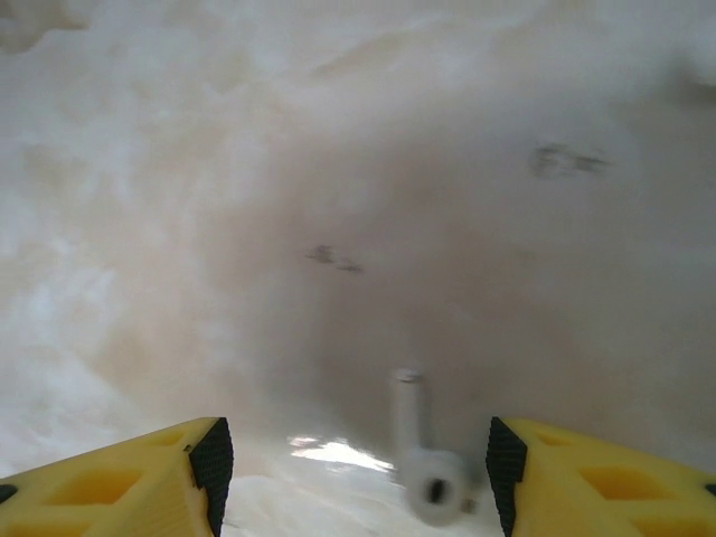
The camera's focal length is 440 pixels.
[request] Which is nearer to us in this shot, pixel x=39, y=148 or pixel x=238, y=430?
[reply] Looks like pixel x=238, y=430.
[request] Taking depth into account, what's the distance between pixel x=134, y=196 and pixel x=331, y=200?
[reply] My estimate is 6.3 cm.
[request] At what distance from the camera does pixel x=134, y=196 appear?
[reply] I'd say 12.8 cm.
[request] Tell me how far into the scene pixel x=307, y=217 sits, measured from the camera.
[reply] Maybe 10.7 cm.
